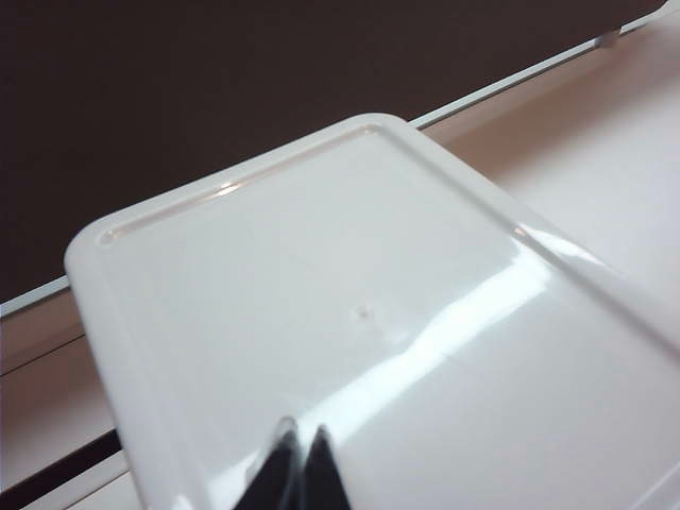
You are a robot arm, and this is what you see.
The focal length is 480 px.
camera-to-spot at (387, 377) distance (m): 0.117
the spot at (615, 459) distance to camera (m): 0.102
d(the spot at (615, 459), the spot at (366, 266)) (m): 0.076
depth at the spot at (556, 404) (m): 0.111
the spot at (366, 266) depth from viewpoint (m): 0.141
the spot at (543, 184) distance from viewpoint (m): 0.401
